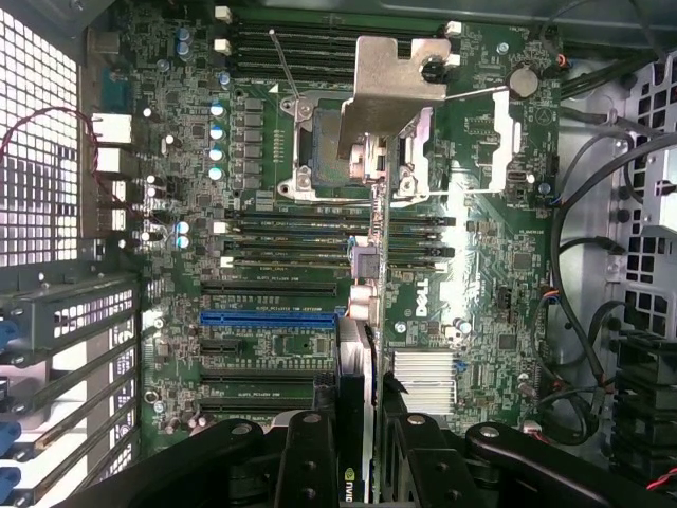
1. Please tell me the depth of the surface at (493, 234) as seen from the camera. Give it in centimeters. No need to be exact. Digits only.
29
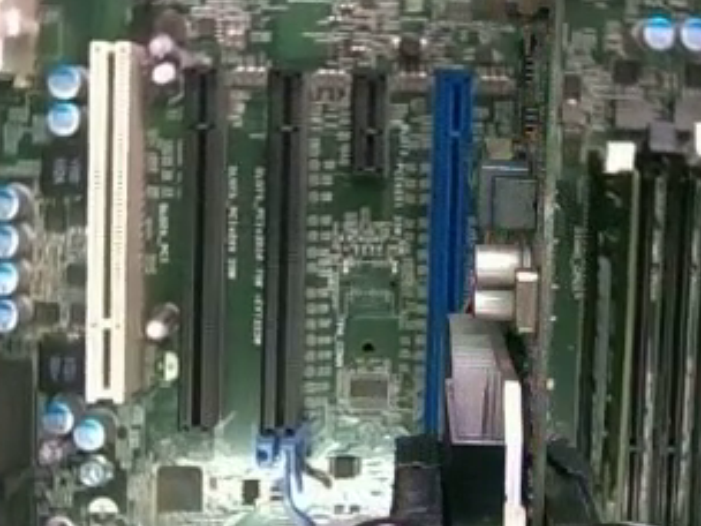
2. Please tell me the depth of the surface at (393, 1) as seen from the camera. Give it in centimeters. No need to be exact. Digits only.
22
